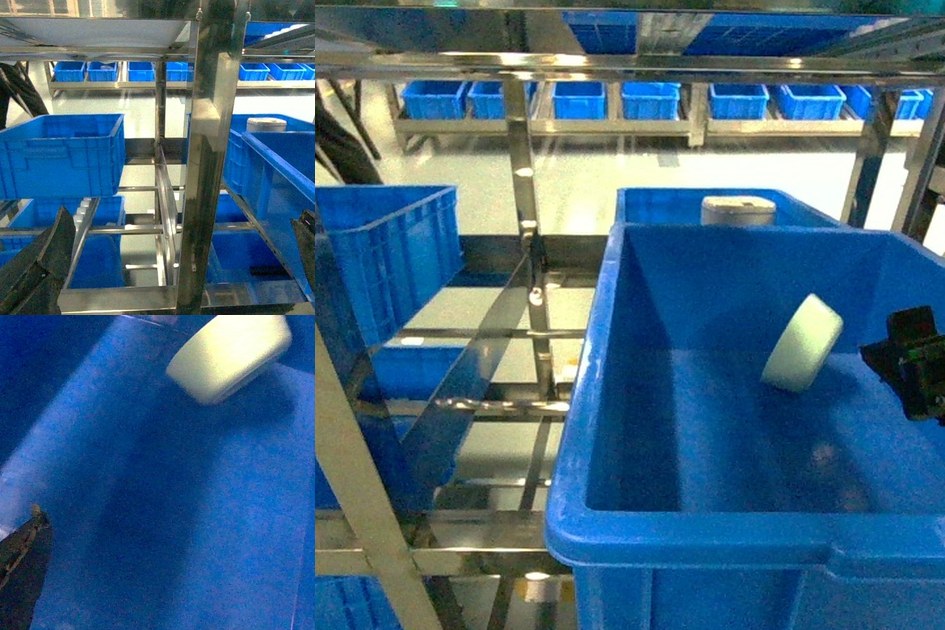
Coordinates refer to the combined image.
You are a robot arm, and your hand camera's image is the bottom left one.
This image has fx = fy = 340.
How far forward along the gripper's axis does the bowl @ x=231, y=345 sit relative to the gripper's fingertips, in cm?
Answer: 20.4cm.
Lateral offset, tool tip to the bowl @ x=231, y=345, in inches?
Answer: Right: 1.7in.
